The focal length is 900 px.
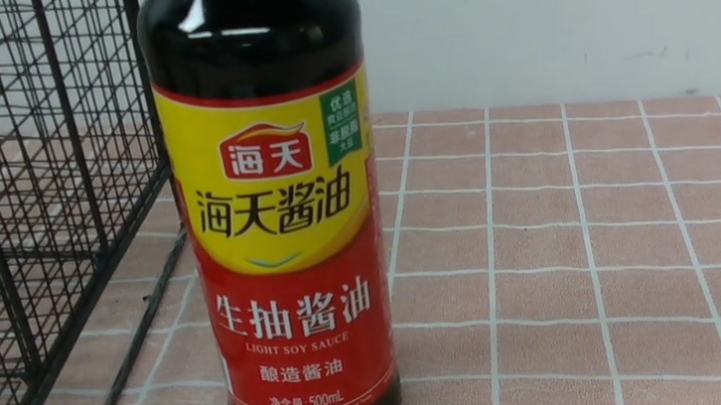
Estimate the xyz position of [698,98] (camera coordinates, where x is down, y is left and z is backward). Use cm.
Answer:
(-6.7, -21.8, -57.6)

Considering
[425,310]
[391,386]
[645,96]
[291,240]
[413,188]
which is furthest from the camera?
[645,96]

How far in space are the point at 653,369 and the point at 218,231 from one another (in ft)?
0.66

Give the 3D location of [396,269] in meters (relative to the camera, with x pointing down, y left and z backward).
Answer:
(0.033, -0.018, -0.439)

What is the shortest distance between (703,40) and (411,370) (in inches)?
12.80

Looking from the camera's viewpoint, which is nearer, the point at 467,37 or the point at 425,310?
the point at 425,310

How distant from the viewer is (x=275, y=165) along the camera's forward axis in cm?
24.1

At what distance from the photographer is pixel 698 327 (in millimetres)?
379

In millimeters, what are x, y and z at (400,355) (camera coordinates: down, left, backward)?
(66, -17, -381)

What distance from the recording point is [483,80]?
0.60 m

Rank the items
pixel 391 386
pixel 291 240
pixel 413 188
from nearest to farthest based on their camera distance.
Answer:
pixel 291 240 → pixel 391 386 → pixel 413 188

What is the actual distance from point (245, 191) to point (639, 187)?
304 millimetres

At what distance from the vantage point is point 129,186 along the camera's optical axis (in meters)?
0.48

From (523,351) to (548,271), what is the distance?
0.06 meters

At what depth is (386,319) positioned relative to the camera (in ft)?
1.00

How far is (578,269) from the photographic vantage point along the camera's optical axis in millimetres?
426

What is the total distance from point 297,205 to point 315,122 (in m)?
0.03

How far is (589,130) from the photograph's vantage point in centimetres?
55.1

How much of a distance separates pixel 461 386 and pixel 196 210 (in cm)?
15.4

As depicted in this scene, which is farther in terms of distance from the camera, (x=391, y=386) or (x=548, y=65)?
(x=548, y=65)

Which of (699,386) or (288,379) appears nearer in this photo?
(288,379)

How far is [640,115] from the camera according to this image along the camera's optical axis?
564 mm

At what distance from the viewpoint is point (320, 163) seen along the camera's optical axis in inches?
9.67
